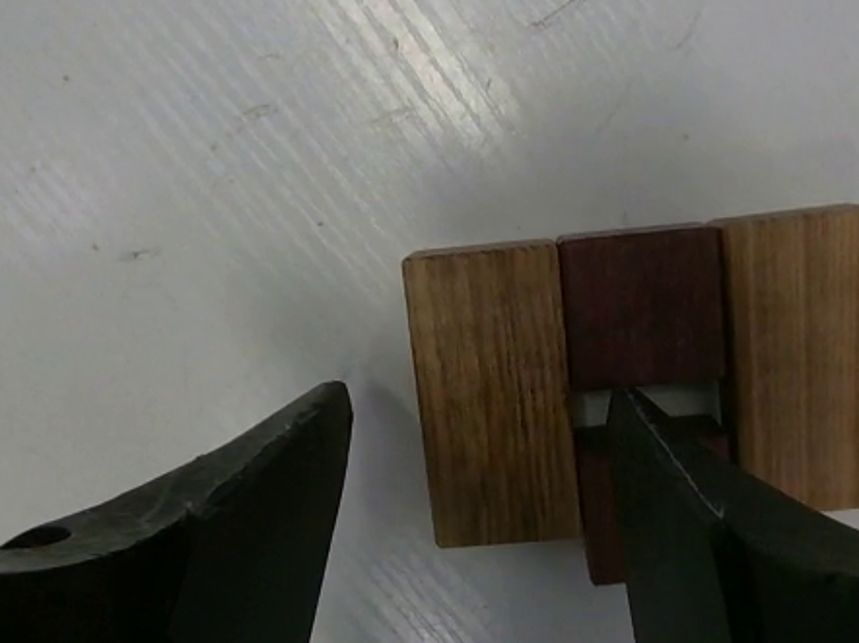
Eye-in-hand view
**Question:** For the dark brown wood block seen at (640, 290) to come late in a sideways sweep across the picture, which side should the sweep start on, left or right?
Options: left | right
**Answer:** left

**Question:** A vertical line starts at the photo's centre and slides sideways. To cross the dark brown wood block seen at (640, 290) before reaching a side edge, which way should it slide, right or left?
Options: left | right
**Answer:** right

